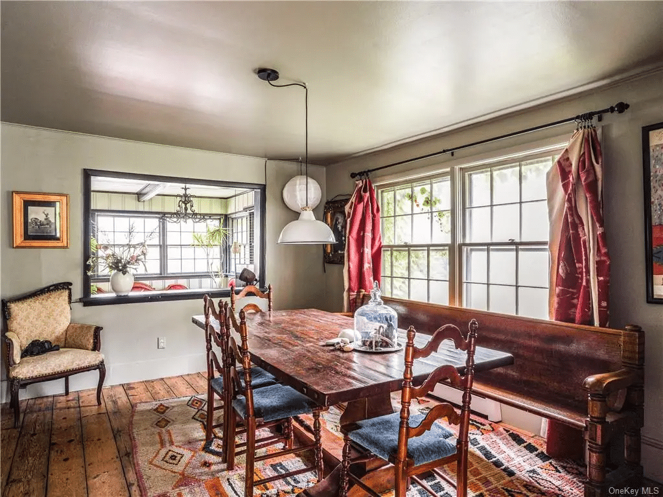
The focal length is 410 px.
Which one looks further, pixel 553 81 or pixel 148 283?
pixel 148 283

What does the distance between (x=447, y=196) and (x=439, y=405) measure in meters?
2.50

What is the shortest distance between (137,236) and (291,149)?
212 inches

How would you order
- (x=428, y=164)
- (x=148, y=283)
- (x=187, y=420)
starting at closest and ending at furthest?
1. (x=187, y=420)
2. (x=428, y=164)
3. (x=148, y=283)

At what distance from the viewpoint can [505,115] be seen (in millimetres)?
3287

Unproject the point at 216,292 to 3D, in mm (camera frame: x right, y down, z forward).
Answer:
(-1297, 496, 4641)

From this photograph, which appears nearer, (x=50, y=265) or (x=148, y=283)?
(x=50, y=265)

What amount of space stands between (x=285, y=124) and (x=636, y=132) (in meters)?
2.55

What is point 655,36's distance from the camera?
2.09m

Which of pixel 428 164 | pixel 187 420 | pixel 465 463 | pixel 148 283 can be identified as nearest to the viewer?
pixel 465 463

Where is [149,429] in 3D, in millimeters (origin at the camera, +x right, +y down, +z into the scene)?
(-1349, 1339, 3057)

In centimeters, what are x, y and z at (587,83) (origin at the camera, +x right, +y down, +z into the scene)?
(166, -107, 267)

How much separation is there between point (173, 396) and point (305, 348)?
1.99 m

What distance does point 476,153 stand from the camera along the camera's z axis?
3.55 metres

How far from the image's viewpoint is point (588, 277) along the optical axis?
2.63 meters

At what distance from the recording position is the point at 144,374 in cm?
421

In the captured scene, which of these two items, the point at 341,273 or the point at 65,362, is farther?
the point at 341,273

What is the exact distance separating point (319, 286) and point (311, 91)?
10.0 ft

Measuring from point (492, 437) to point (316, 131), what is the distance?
2900mm

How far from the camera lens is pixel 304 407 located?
230cm

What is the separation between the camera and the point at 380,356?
7.42ft

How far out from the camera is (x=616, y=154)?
2646 mm

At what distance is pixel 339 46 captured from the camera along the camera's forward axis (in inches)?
86.7
